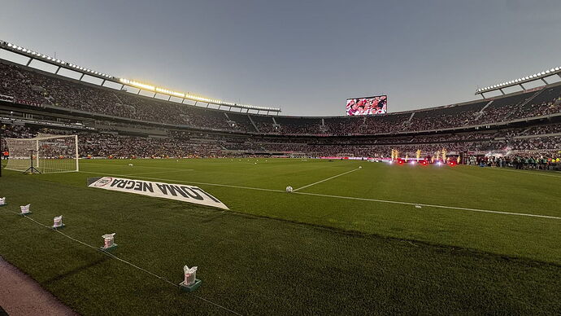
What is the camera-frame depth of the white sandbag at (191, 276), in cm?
245.3
